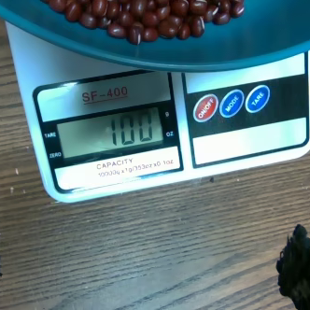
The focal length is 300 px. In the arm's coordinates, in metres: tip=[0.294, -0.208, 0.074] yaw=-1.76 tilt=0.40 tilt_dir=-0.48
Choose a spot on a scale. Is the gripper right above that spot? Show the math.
Scale: at (173, 136)
Where the gripper would land: (128, 195)
Gap right in the image ≈ 0.022 m
Gap up in the image ≈ 0.032 m
Image right, in the arm's axes = (cos(yaw), sin(yaw)) = (cos(-1.76), sin(-1.76)) = (-0.188, -0.982)
Image up, in the arm's axes = (-sin(yaw), cos(yaw)) = (0.982, -0.188)
Move = gap right × image right + gap up × image up = 0.022 × (-0.188, -0.982) + 0.032 × (0.982, -0.188) = (0.027, -0.028) m
Target = tip + move = (0.294, -0.208) + (0.027, -0.028) = (0.321, -0.236) m
Distance to move = √(0.027² + (-0.028)²) = 0.039 m
Lined up (within 0.02 m)? 0.039 ≥ 0.02, so no
